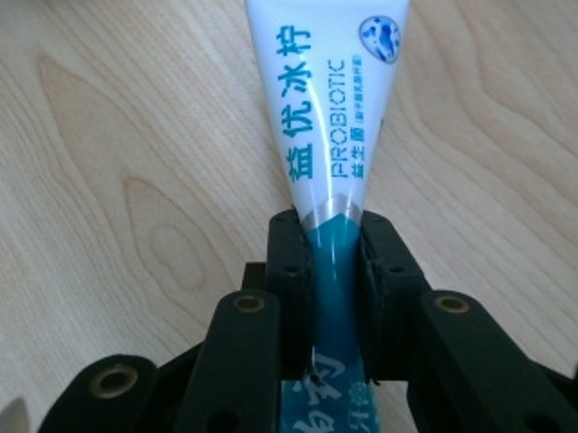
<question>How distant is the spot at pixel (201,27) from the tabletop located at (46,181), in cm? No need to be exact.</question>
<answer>Taking depth into account, the tabletop located at (46,181) and the spot at pixel (201,27) are 8 cm apart.</answer>
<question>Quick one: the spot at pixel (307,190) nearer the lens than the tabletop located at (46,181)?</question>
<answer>Yes</answer>
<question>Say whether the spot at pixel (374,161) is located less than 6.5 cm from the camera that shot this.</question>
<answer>No</answer>
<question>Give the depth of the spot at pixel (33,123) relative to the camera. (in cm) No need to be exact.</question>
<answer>The depth of the spot at pixel (33,123) is 14 cm.</answer>
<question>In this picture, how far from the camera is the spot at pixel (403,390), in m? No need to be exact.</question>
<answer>The spot at pixel (403,390) has a depth from the camera of 0.11 m.</answer>
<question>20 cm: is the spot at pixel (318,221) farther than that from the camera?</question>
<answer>No</answer>
